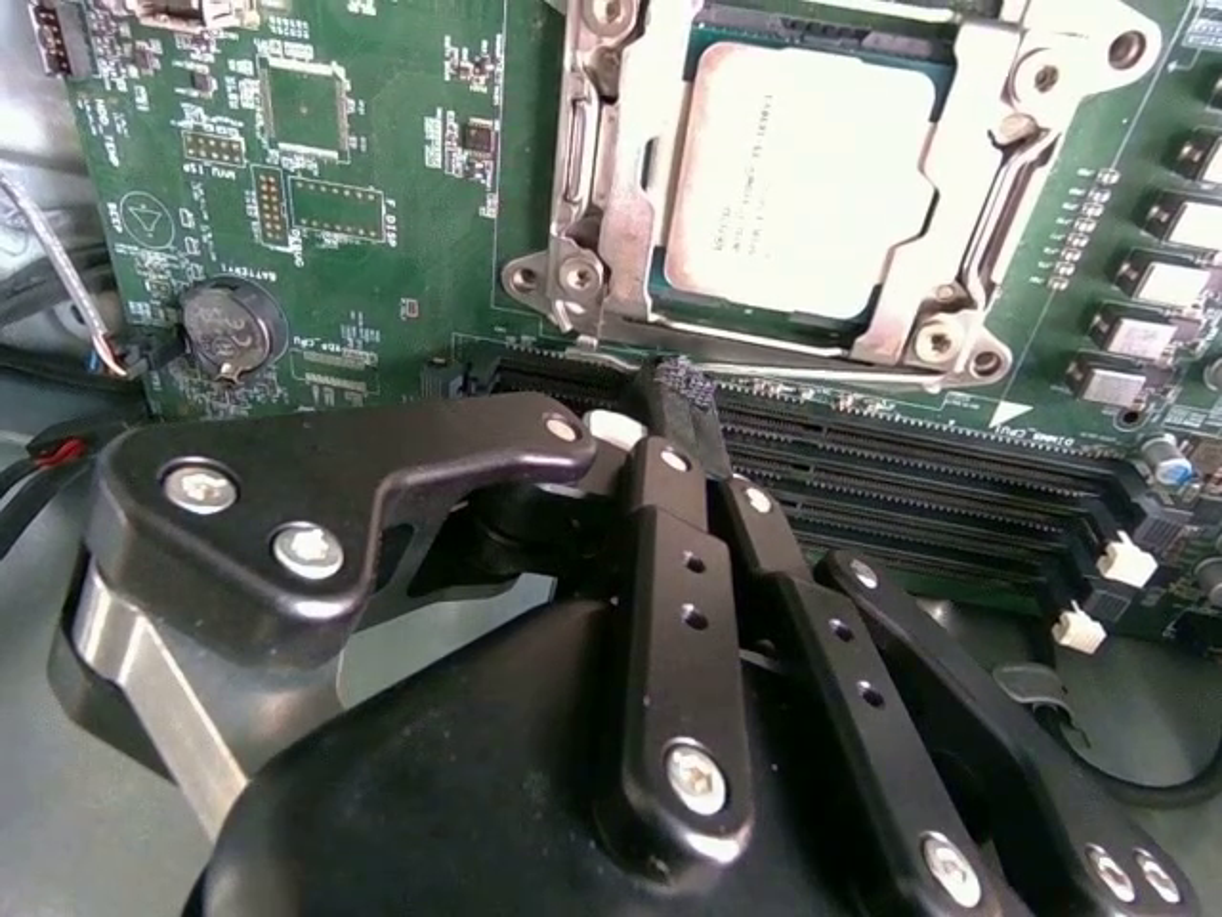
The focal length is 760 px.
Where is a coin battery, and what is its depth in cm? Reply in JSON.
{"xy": [226, 325], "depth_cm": 16.7}
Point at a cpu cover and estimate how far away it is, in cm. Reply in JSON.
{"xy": [608, 172], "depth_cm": 13.6}
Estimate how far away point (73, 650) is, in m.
0.077
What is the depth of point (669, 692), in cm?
7.1
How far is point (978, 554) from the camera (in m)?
0.173
